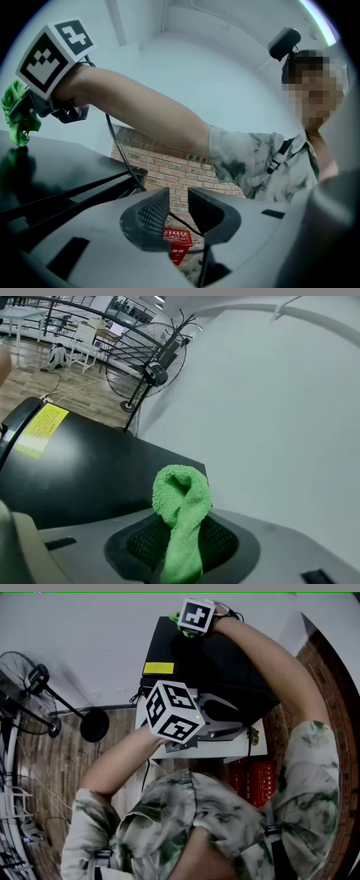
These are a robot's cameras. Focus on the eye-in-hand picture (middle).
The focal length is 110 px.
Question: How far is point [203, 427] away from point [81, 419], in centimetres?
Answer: 59.8 cm.

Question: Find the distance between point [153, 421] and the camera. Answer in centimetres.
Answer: 130.2 cm.

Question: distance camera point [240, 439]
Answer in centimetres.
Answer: 46.8 cm.

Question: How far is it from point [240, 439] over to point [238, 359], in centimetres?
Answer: 55.4 cm.

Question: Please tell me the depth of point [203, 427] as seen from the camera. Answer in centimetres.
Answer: 66.3 cm.

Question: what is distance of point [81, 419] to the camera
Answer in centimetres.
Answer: 14.6 cm.

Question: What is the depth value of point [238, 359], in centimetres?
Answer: 61.1 cm.

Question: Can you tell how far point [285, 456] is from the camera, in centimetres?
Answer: 30.7 cm.

